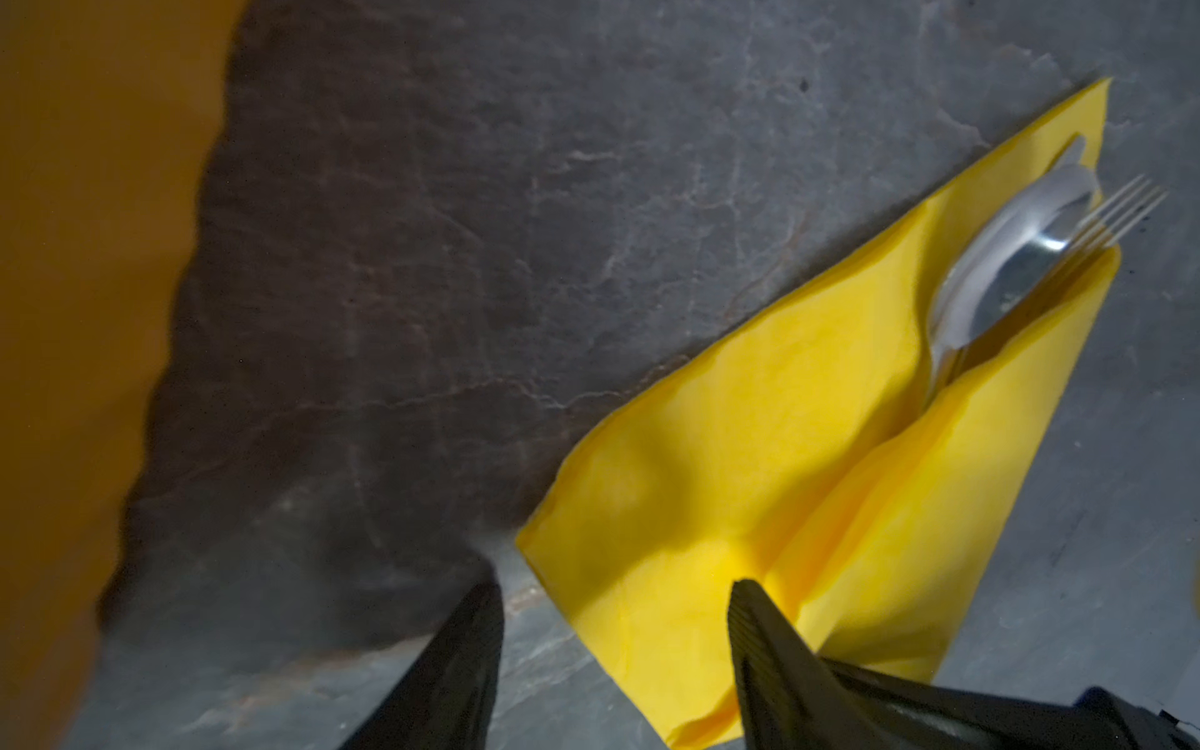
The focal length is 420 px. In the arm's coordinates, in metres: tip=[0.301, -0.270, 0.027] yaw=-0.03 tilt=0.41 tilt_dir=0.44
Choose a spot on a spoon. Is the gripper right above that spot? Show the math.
Spoon: at (1013, 272)
Where the gripper would land: (599, 602)
Gap right in the image ≈ 0.109 m
Gap up in the image ≈ 0.066 m
Image right, in the arm's axes = (cos(yaw), sin(yaw)) = (cos(-0.03), sin(-0.03)) = (1.000, -0.030)
Image up, in the arm's axes = (-sin(yaw), cos(yaw)) = (0.030, 1.000)
Move = gap right × image right + gap up × image up = 0.109 × (1.000, -0.030) + 0.066 × (0.030, 1.000) = (0.111, 0.063) m
New position = tip + move = (0.301, -0.270) + (0.111, 0.063) = (0.412, -0.207) m
Distance to move = √(0.111² + 0.063²) = 0.128 m
Lined up (within 0.02 m)? 0.128 ≥ 0.02, so no
